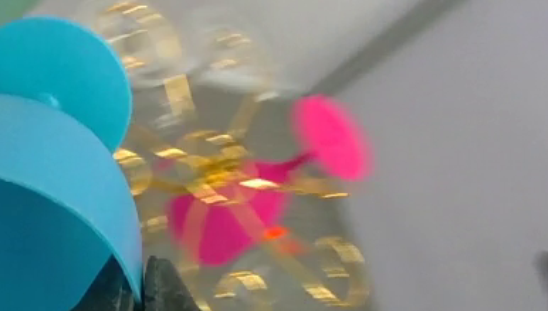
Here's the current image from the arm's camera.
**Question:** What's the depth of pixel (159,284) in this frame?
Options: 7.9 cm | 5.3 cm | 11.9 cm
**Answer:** 11.9 cm

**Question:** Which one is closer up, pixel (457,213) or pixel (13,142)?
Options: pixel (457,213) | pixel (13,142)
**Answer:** pixel (13,142)

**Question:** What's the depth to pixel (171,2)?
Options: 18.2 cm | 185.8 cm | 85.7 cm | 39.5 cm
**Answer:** 85.7 cm

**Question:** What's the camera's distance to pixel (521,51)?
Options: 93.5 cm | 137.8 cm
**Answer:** 93.5 cm

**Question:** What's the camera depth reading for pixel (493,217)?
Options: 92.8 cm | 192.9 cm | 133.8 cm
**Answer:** 92.8 cm

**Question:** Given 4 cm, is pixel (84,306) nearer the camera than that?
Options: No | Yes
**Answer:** No

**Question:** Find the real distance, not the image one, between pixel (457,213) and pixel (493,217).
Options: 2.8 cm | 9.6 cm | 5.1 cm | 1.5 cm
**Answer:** 5.1 cm

